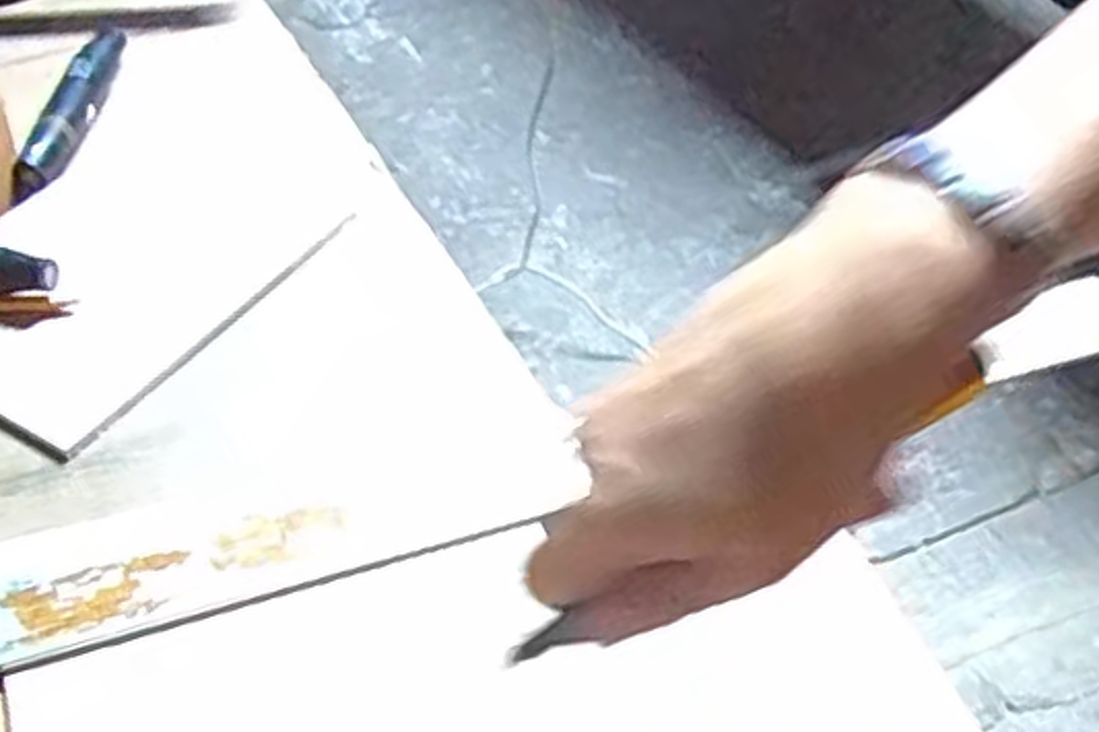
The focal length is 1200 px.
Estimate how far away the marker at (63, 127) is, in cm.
63.7
